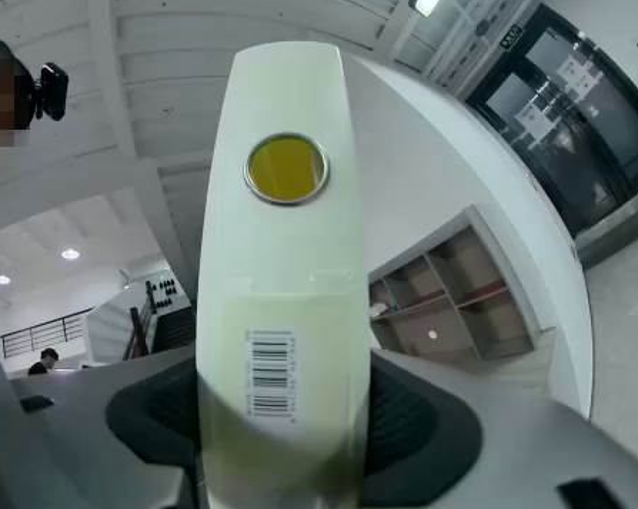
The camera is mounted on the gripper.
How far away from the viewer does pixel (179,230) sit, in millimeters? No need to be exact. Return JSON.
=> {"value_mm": 2539}
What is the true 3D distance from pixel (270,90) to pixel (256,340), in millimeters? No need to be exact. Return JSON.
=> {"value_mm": 115}
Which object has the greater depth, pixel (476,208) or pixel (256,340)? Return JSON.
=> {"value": "pixel (476,208)"}
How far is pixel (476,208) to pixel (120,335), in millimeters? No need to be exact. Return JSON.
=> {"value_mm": 5400}
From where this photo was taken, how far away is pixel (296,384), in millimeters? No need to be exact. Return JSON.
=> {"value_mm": 69}
